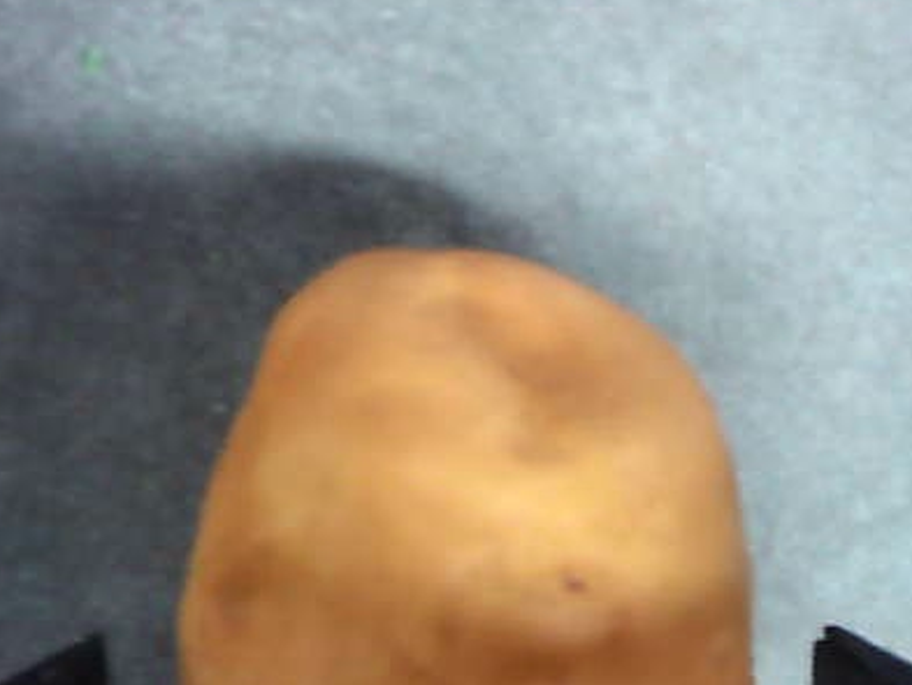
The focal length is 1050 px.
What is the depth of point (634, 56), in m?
0.135
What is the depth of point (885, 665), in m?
0.118
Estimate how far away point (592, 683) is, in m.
0.094
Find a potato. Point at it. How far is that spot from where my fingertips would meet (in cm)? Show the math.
Where the fingertips would meet: pixel (462, 667), depth ≈ 13.3 cm
Potato: pixel (469, 639), depth ≈ 9.2 cm
Ahead = object depth - fingertip depth = 9.2 - 13.3 = -4.1 cm
Right of the fingertips ≈ 0.1 cm
Down from the fingertips ≈ -1.1 cm
Total distance = √(ahead² + right² + down²) = √((-4.1)² + 0.1² + (-1.1)²) = 4.2 cm
